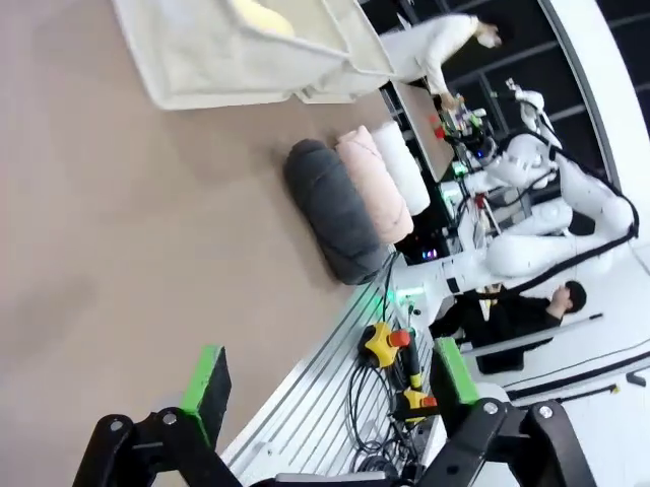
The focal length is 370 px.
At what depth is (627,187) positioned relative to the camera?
318.2 cm

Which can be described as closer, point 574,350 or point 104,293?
point 104,293

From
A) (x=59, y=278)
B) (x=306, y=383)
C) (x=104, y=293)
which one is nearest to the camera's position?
(x=59, y=278)

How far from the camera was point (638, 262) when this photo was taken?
10.748 ft

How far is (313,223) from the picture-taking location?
49.9 centimetres

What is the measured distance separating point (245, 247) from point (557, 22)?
14.619 feet

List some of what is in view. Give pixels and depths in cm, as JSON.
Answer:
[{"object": "yellow stop button", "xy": [384, 343], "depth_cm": 79.1}, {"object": "dark grey towel", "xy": [331, 209], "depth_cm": 47.7}]

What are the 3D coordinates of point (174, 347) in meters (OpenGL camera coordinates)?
(-0.124, -0.081, -0.279)

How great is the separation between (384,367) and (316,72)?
68.4cm

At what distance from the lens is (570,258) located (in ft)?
2.596

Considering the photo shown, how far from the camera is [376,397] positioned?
2.618 ft

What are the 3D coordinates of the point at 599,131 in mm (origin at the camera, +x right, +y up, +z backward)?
(3108, 1332, -3189)

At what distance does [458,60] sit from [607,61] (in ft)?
5.862

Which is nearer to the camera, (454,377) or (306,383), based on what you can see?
(454,377)

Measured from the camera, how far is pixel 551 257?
819 millimetres

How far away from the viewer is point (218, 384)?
0.397ft

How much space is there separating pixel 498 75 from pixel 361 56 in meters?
3.721

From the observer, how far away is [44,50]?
226mm
